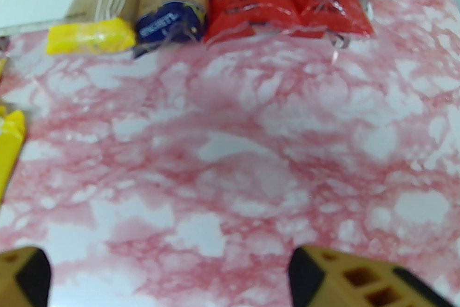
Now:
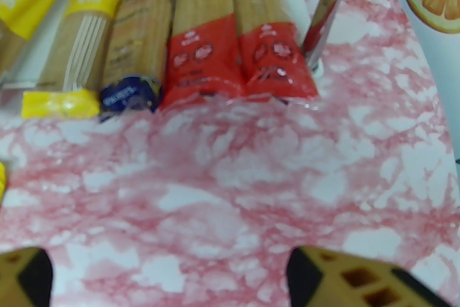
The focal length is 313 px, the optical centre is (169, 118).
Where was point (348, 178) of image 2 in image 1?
[399, 134]
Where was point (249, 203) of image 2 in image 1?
[298, 154]
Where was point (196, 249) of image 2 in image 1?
[240, 205]
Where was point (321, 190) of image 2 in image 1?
[373, 144]
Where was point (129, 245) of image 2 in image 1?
[163, 201]
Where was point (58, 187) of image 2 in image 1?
[84, 137]
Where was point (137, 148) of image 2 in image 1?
[175, 92]
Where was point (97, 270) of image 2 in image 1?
[125, 230]
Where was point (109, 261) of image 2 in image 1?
[139, 219]
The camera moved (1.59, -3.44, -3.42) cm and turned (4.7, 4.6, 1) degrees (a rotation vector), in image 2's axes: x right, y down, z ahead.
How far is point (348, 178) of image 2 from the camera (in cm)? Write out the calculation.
In image 1: (399, 134)
Lens distortion: too large to triangulate
Estimated depth ≈ 31.0 cm
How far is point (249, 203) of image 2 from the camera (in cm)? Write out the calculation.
In image 1: (298, 154)
Lens distortion: too large to triangulate
Estimated depth ≈ 31.6 cm
